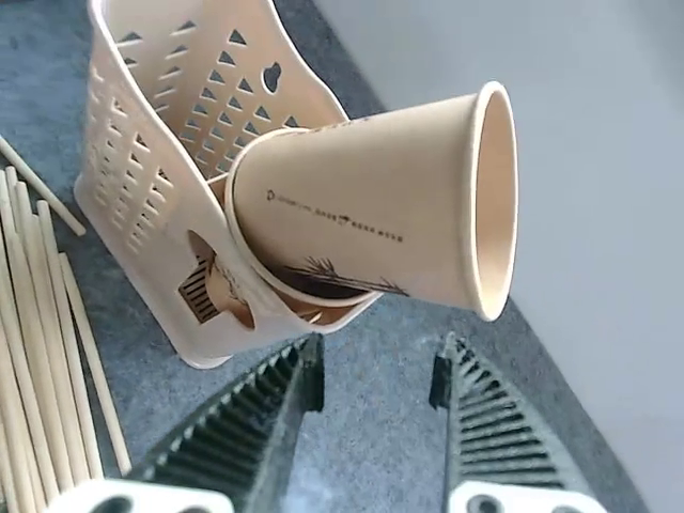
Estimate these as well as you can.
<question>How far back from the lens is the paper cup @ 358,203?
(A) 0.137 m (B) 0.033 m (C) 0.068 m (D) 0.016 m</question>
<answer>A</answer>
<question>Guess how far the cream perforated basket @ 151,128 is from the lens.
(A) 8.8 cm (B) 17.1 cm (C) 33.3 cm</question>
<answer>B</answer>
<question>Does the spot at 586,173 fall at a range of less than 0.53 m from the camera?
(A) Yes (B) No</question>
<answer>A</answer>
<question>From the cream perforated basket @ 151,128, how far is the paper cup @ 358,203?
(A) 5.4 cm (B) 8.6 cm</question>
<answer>B</answer>
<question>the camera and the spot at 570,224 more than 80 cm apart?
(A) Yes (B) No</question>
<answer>B</answer>
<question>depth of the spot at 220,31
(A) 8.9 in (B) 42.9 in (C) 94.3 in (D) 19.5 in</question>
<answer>A</answer>
